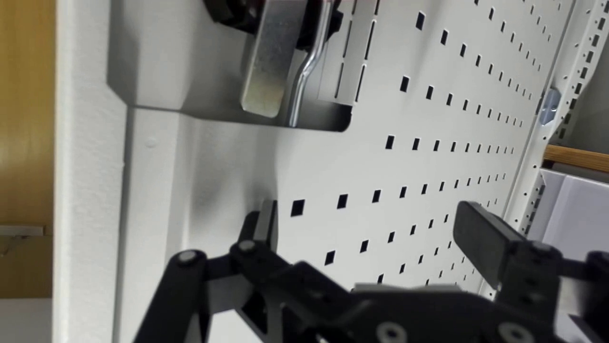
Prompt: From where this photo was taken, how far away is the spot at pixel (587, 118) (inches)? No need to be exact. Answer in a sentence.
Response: Looking through the camera, the spot at pixel (587, 118) is about 23 inches away.

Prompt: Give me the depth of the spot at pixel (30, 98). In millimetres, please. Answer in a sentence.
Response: Relative to the camera, the spot at pixel (30, 98) sits at a depth of 2077 millimetres.

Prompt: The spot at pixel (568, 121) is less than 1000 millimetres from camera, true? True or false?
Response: true

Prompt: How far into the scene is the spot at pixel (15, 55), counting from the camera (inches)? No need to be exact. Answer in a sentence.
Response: From the lens, the spot at pixel (15, 55) is about 79 inches away.

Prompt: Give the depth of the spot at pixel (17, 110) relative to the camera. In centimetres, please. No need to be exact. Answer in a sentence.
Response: The spot at pixel (17, 110) is at a depth of 207 centimetres.

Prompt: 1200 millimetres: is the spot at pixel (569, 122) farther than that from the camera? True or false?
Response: false

